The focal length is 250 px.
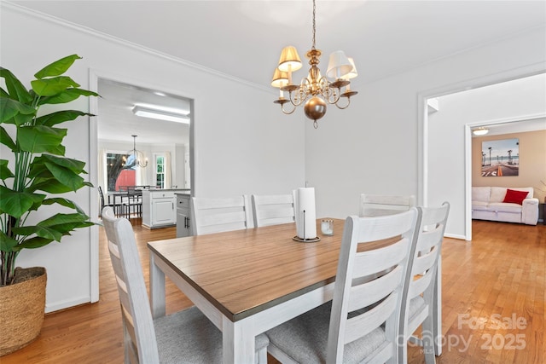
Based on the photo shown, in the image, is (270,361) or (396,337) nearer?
(396,337)

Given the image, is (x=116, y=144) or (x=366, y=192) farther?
(x=116, y=144)

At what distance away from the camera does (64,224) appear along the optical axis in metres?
1.67

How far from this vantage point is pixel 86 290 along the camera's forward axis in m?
2.21

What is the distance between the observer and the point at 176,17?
2.06 metres

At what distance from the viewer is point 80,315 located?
202 centimetres

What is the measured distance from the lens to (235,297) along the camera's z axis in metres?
0.76

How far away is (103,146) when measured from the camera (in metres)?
7.99

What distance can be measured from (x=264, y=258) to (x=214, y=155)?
218 cm

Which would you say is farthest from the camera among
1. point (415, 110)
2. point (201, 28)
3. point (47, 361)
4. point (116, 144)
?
point (116, 144)

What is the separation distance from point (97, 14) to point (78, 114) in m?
0.91

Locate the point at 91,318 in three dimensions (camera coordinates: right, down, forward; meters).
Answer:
(-1.44, 1.09, 1.98)

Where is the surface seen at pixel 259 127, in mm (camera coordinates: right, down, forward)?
(-192, -792, 3605)

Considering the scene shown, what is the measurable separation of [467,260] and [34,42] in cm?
513

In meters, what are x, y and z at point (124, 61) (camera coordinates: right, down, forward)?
(-1.44, -1.17, 2.42)

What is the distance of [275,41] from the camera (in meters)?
2.40

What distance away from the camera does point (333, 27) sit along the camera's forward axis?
2.18m

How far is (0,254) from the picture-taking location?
170 centimetres

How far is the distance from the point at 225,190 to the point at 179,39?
171 centimetres

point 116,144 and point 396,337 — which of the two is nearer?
point 396,337

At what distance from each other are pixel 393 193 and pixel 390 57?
1.60m

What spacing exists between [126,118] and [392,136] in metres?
5.13

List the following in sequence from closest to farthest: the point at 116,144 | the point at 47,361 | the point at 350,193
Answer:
1. the point at 47,361
2. the point at 350,193
3. the point at 116,144
